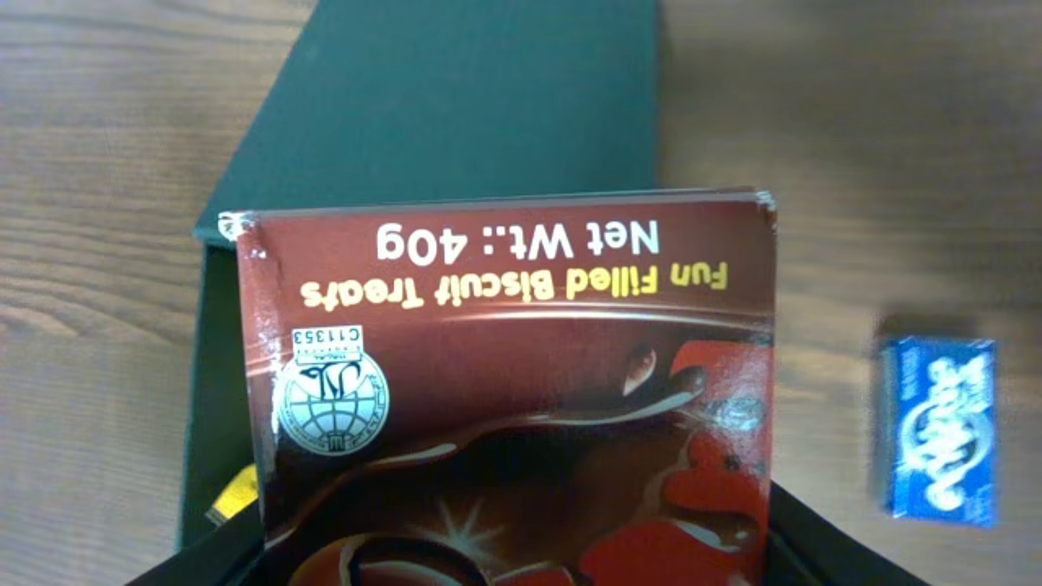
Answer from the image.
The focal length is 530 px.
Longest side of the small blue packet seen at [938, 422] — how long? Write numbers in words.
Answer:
eight centimetres
